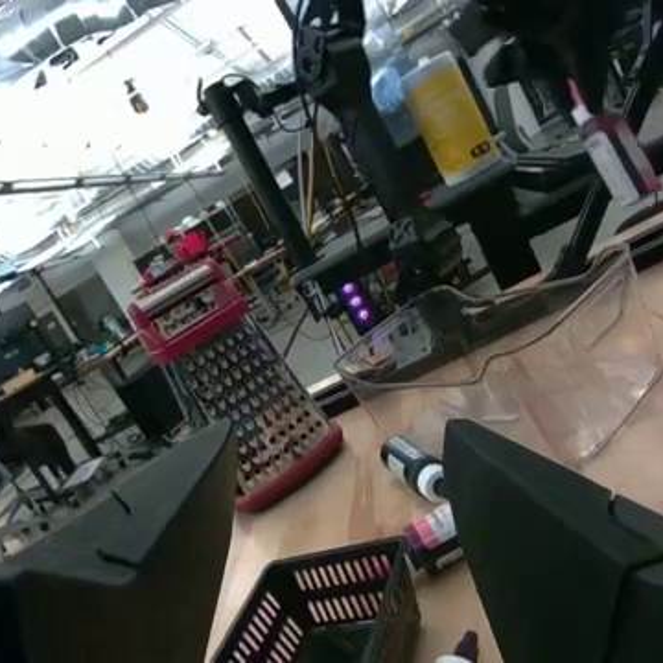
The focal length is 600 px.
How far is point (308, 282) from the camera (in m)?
1.26
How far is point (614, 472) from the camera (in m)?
0.40
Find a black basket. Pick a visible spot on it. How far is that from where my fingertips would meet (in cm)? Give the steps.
Where the fingertips would meet: pixel (343, 440), depth: about 11.0 cm
Black basket: pixel (312, 599), depth: about 40.5 cm
Ahead = object depth - fingertip depth = 40.5 - 11.0 = 29.5 cm
Right of the fingertips: about 0.6 cm
Down from the fingertips: about 16.0 cm
Distance = sqrt(ahead^2 + right^2 + down^2) = sqrt(29.5^2 + 0.6^2 + 16.0^2) = 33.6 cm
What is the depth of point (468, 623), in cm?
34.7
